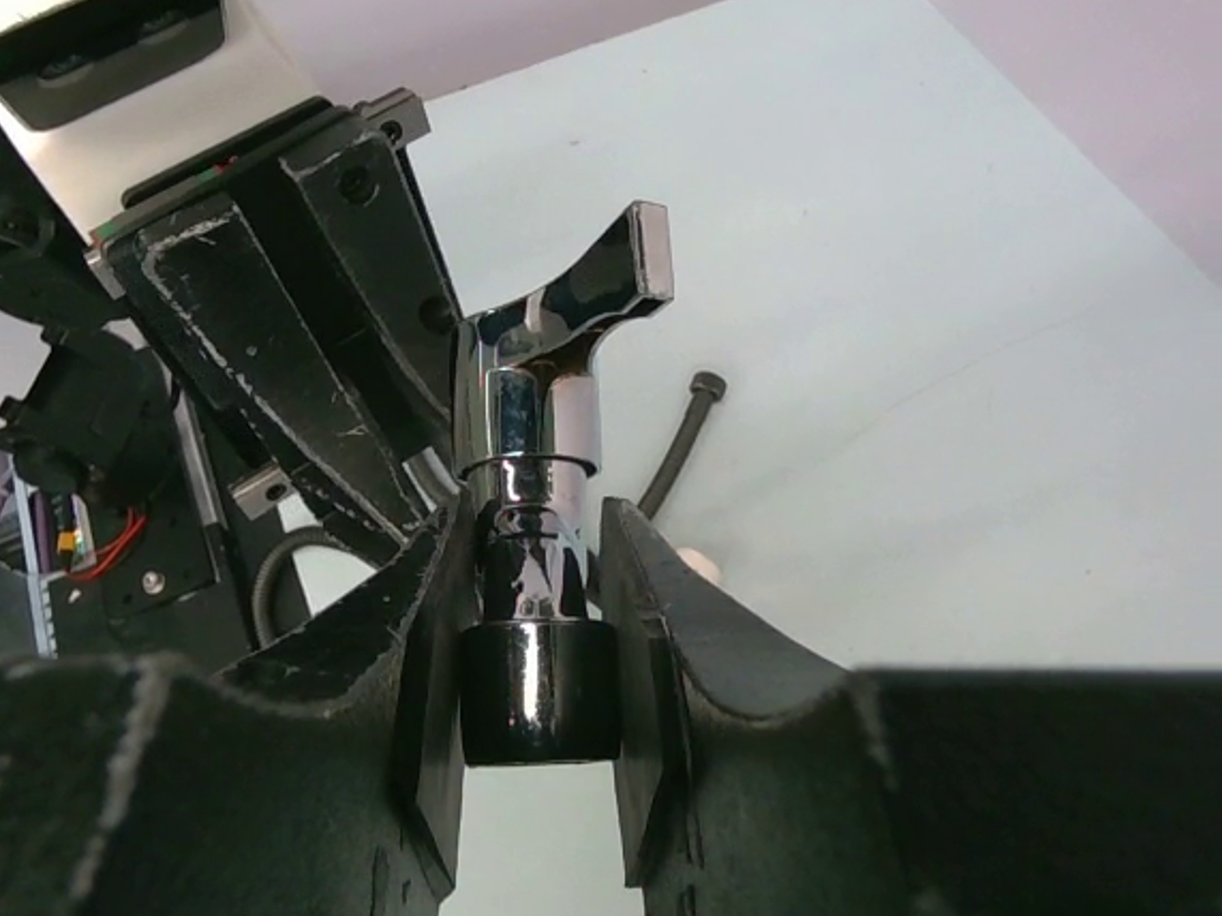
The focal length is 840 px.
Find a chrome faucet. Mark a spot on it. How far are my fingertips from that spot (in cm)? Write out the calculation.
Where the fingertips would meet: at (539, 513), depth ≈ 14.9 cm
Chrome faucet: at (540, 664), depth ≈ 11.8 cm
Forward = object depth − fingertip depth = 11.8 − 14.9 = -3.1 cm
Right of the fingertips ≈ 0.0 cm
Down from the fingertips ≈ 1.8 cm
Distance = √(forward² + right² + down²) = √((-3.1)² + 0.0² + 1.8²) = 3.6 cm
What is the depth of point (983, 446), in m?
0.569
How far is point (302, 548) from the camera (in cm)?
55.6
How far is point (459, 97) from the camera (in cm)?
74.3
